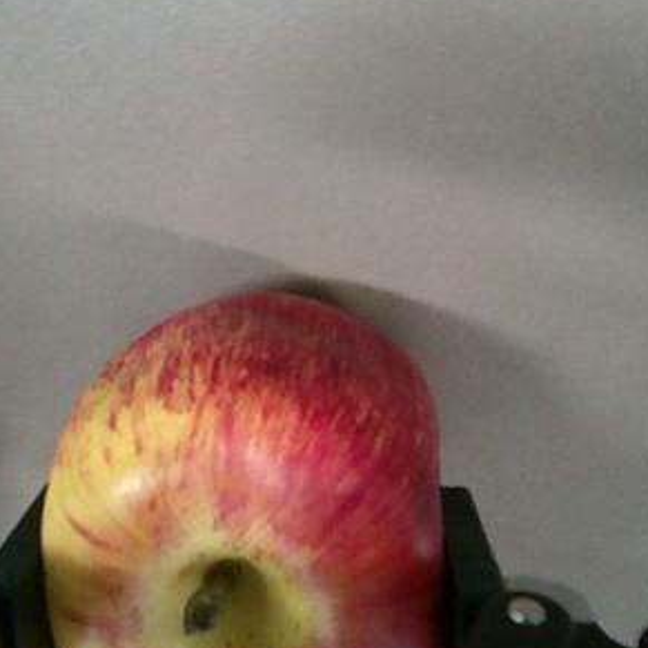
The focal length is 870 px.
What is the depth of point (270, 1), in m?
0.163
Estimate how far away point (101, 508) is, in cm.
12.3
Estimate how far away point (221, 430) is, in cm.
12.2
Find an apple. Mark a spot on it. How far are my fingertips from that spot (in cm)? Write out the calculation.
Where the fingertips would meet: at (255, 554), depth: about 16.4 cm
Apple: at (241, 524), depth: about 12.0 cm
Ahead = object depth - fingertip depth = 12.0 - 16.4 = -4.4 cm
Right of the fingertips: about 0.1 cm
Down from the fingertips: about -2.1 cm
Distance = sqrt(ahead^2 + right^2 + down^2) = sqrt((-4.4)^2 + 0.1^2 + (-2.1)^2) = 4.9 cm
